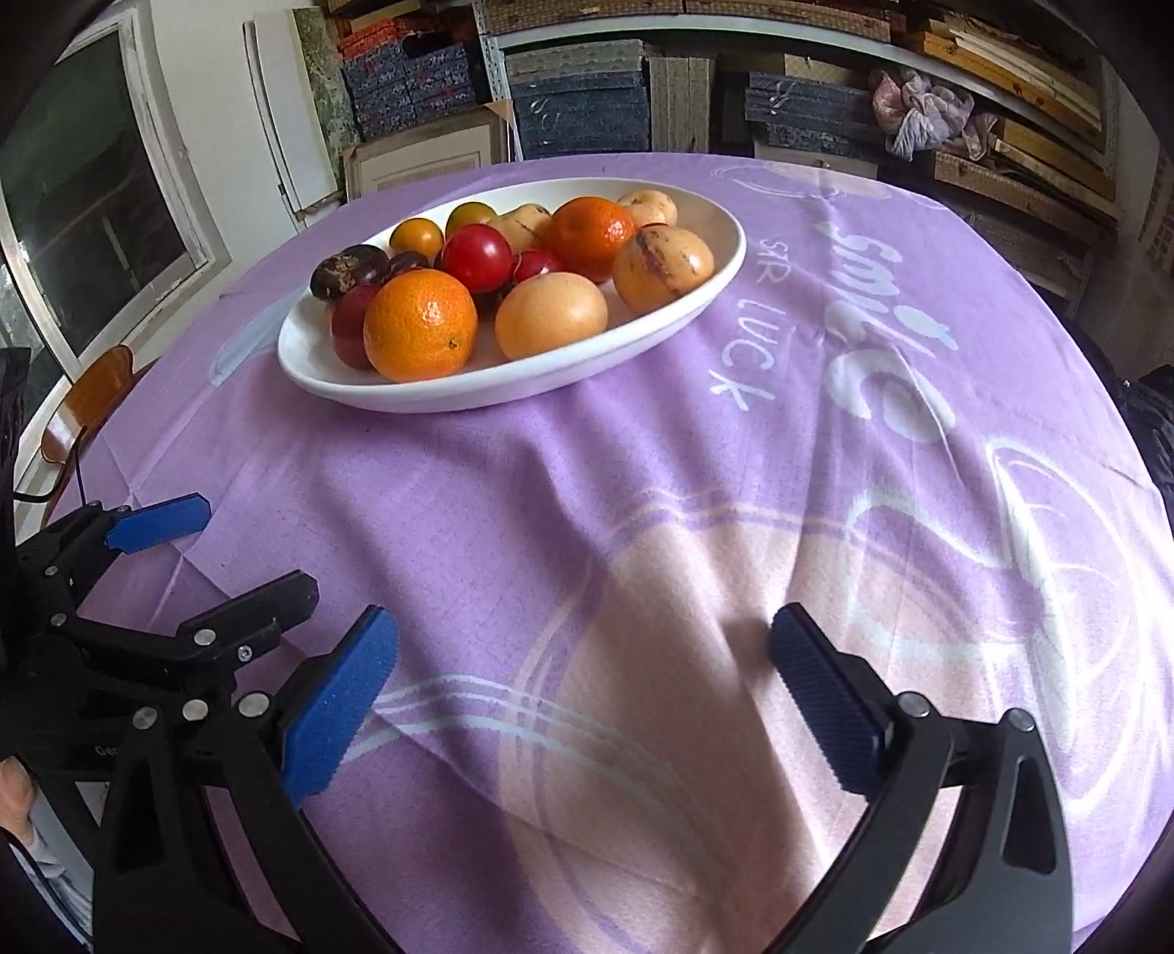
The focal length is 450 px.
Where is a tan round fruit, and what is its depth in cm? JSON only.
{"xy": [556, 310], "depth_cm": 16.0}
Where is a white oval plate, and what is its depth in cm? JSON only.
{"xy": [491, 379], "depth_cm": 13.6}
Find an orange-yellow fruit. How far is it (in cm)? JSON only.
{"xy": [422, 319], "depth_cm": 15.5}
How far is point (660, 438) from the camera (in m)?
0.162
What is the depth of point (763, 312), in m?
0.208
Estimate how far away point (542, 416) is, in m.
0.170
